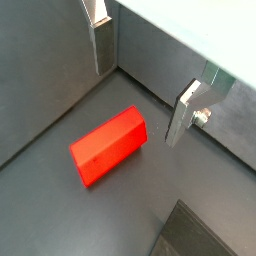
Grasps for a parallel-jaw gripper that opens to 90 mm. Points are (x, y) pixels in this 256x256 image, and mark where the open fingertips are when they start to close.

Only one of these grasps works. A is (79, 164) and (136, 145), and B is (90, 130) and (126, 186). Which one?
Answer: B

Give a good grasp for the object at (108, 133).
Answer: [[97, 126], [131, 182]]

